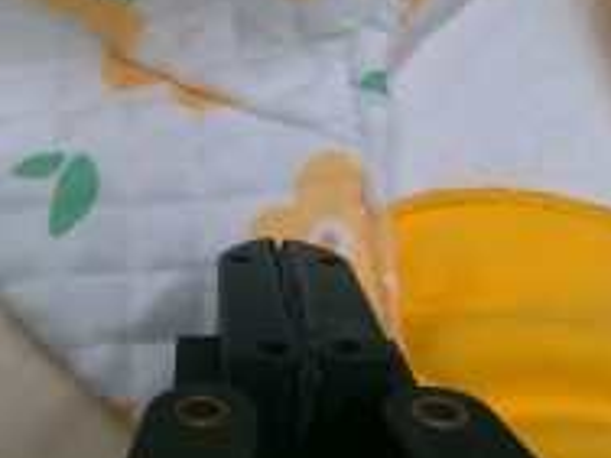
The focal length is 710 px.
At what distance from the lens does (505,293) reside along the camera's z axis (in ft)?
0.348

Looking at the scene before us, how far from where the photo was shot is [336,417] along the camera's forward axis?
3.03 inches

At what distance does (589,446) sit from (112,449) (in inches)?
2.58

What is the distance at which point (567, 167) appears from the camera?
12.7 cm

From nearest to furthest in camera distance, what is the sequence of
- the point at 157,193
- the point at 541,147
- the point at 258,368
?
1. the point at 258,368
2. the point at 157,193
3. the point at 541,147

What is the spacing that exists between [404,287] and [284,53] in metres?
0.042

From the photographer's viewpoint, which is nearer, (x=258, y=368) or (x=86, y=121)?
(x=258, y=368)

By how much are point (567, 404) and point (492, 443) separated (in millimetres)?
39

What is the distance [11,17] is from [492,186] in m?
0.080

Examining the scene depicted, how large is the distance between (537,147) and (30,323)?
0.292 ft

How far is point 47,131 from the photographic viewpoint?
9.9cm

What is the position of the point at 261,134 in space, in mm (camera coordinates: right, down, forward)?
(-7, -14, 106)

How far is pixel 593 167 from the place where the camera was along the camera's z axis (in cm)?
12.9

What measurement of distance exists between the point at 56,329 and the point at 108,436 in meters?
0.019

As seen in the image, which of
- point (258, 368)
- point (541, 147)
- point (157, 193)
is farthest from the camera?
point (541, 147)

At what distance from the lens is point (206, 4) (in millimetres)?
113

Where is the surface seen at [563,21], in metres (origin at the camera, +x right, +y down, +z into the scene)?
(0.049, -0.040, 0.145)

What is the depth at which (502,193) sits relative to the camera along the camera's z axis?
11.8 cm

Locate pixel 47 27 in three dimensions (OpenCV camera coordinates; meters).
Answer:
(-0.040, -0.031, 0.106)

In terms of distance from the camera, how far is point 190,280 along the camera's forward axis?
0.308 ft

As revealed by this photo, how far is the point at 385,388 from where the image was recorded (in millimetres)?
77

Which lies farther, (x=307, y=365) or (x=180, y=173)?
(x=180, y=173)

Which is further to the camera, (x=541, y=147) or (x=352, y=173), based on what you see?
(x=541, y=147)
